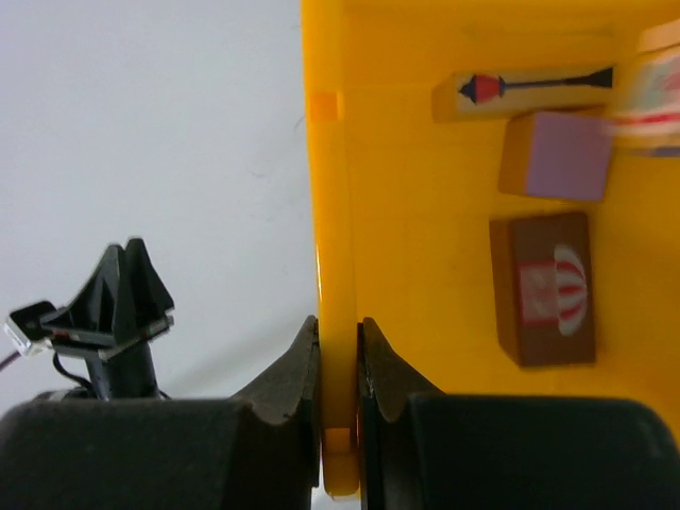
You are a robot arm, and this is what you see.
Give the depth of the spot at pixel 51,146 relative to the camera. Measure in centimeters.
Roughly 67.2 cm from the viewpoint.
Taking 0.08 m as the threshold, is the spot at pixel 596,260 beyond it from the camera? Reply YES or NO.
YES
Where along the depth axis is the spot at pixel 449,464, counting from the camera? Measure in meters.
The depth is 0.031 m.
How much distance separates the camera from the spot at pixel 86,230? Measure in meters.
It's about 0.708 m away.
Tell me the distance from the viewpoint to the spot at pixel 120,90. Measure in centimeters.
I'd say 66.0 cm.
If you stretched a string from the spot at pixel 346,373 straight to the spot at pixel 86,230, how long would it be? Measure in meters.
0.749 m or so.
